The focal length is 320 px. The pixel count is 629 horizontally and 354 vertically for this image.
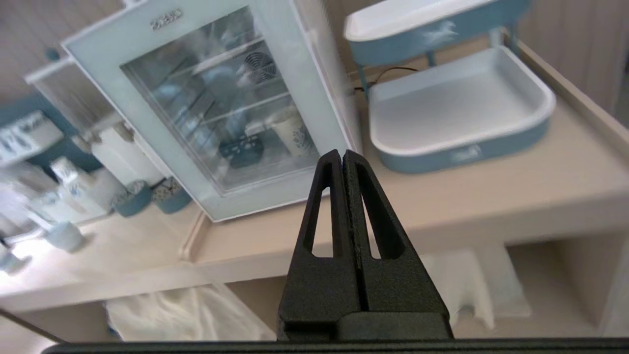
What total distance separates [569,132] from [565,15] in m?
0.566

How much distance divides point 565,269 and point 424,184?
0.566 meters

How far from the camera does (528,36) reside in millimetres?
919

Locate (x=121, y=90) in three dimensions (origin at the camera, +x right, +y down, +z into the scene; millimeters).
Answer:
(-345, -157, 561)

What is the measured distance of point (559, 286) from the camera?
2.717 feet

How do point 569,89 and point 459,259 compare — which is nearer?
point 569,89

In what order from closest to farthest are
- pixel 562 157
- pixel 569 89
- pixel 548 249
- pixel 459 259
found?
pixel 562 157, pixel 569 89, pixel 459 259, pixel 548 249

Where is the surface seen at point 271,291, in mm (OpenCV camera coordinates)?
(-131, 351, 978)

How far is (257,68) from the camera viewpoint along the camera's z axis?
56.1 centimetres

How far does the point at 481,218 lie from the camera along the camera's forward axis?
1.689ft

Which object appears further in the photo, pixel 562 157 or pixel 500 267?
pixel 500 267

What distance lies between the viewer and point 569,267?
2.639ft

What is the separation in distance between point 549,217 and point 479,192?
109 millimetres

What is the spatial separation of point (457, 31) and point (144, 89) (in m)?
0.564

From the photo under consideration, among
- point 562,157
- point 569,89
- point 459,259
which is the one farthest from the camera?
point 459,259

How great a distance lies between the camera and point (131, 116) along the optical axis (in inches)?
23.28

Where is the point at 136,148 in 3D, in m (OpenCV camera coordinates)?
(-0.555, -0.093, 0.982)

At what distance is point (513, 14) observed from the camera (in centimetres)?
52.1

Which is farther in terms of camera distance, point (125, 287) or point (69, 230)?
point (69, 230)

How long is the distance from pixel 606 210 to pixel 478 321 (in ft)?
1.617

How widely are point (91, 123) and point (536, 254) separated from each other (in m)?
1.392

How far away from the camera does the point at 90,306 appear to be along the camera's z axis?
4.140 feet

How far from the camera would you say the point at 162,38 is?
49.6 centimetres
